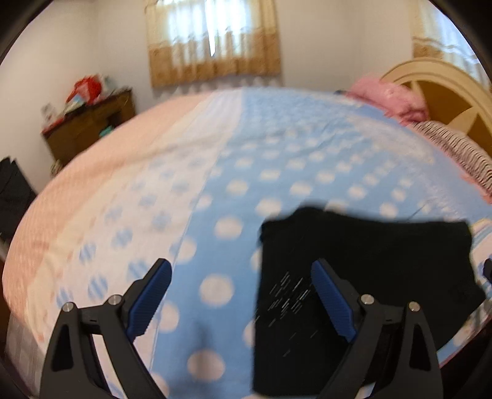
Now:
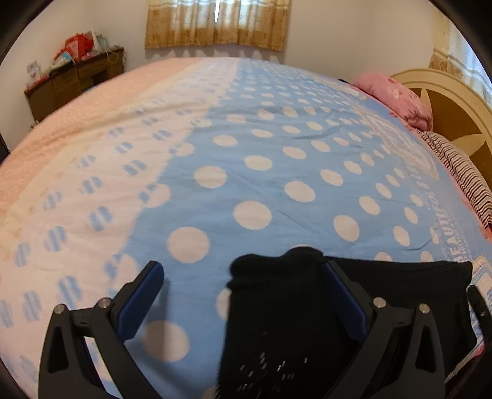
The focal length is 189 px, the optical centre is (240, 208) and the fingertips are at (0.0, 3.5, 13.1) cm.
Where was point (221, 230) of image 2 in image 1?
[249, 217]
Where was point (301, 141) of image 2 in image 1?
[301, 155]
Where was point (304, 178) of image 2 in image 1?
[304, 181]
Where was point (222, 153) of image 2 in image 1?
[242, 172]
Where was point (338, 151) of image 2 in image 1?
[331, 157]
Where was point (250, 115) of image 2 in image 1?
[260, 141]
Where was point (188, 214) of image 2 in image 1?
[226, 210]
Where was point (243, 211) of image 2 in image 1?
[262, 205]
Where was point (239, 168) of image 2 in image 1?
[255, 180]
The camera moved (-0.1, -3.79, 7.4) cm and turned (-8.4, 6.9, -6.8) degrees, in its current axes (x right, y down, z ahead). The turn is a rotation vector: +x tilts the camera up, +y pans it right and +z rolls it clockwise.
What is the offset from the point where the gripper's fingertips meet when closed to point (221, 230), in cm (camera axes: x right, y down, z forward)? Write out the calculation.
Match in image 1: (249, 217)
Lens distortion: small
Corrected for the turn = (249, 217) rotated by (8.4, -6.9, 6.8) degrees = (227, 189)
Shift in y = 189 − 230 = -41 px
Pixels from centre = 189 − 208 = -19 px
Depth = (focal length × move down − pixels from centre × move ahead) ÷ shift = (189 × (-3.79) − (-19) × 7.4) ÷ (-41) = (-716.31 − (-140.6)) ÷ (-41) = -575.71 ÷ (-41) = 14.0 cm
Right of the camera = (x − centre x) × depth ÷ focal length = (221 − 240) × 14.0 ÷ 189 = -1.4 cm
Down from the camera = (y − centre y) × depth ÷ focal length = (230 − 208) × 14.0 ÷ 189 = 1.6 cm
Offset = (right, down, depth) − fingertips = (-1.4, 1.6, 14.0) − (0.0, 3.5, 13.1) = (-1.4, -1.9, 0.9) cm
Between the fingers? maybe
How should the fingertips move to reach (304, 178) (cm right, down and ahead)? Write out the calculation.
Match in image 1: (304, 181)
Lens distortion: small
Corrected for the turn = (304, 181) rotated by (8.4, -6.9, 6.8) degrees = (285, 160)
Shift in x = 285 − 304 = -19 px
Pixels from centre = 285 − 240 = 45 px
Depth = (focal length × move right − pixels from centre × move ahead) ÷ shift = (189 × (-0.1) − 45 × 7.4) ÷ (-19) = (-18.9 − 333) ÷ (-19) = -351.9 ÷ (-19) = 18.5 cm
Right of the camera ≈ 6.6 cm
Down from the camera ≈ -3.1 cm
Offset = (right, down, depth) − fingertips = (6.6, -3.1, 18.5) − (0.0, 3.5, 13.1) = (6.6, -6.6, 5.4) cm
Between the fingers? no
